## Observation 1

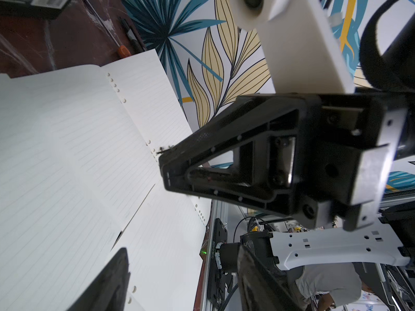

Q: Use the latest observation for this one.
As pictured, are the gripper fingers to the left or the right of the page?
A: Right.
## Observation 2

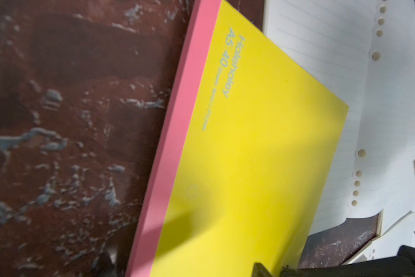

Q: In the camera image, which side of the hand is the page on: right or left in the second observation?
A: Right.
